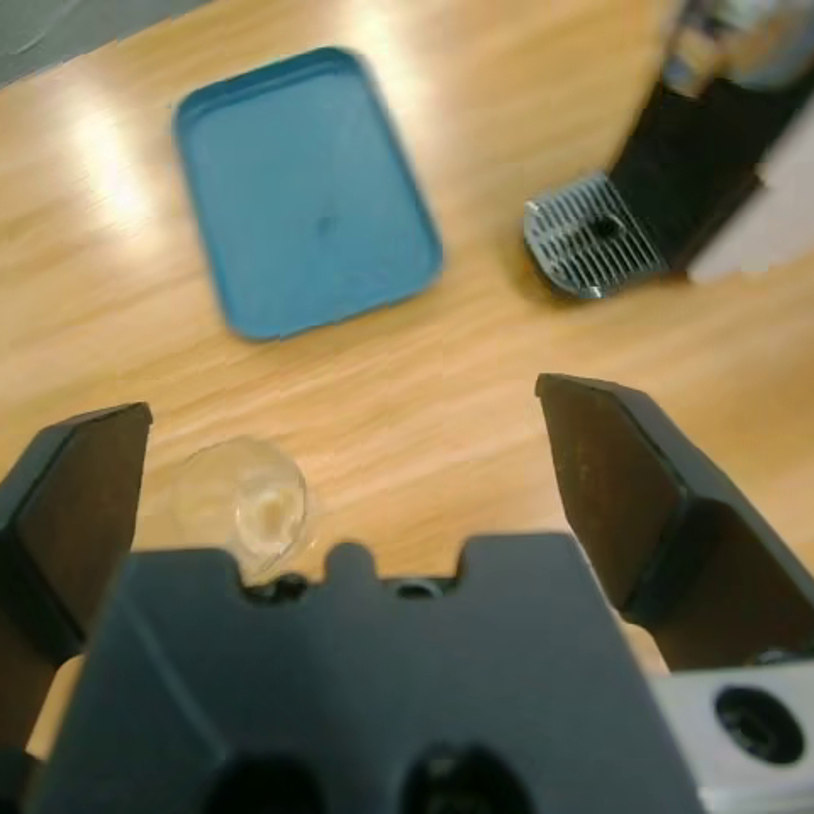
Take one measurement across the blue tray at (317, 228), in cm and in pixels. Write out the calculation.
True span ~ 16.8 cm
Edges: (200, 228), (403, 159)
Span in the image = sqrt((403 - 200)**2 + (228 - 159)**2) = 214 px
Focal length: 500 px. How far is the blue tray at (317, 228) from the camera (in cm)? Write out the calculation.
Depth = focal length * true span / span in the image = 500 * 16.8 / 214 = 39.3 cm
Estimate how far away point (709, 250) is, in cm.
31.2
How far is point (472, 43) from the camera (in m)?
0.413
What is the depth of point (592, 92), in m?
0.391
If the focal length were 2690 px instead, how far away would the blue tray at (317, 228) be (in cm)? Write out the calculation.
Depth = focal length * true span / span in the image = 2690 * 16.8 / 214 = 211.2 cm
